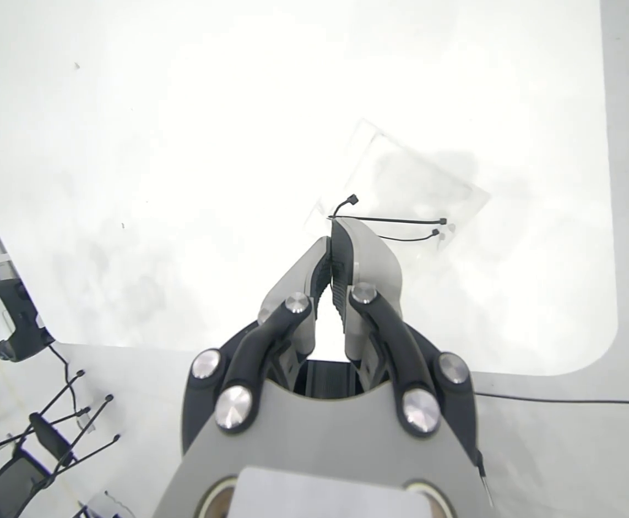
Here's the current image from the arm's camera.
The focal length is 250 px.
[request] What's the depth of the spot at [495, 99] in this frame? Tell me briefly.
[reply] 14.1 centimeters, roughly.
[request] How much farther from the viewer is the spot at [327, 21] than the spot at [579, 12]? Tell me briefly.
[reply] My estimate is 5.5 centimeters.
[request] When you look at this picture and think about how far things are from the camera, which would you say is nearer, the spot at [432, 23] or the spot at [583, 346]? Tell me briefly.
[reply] The spot at [432, 23].
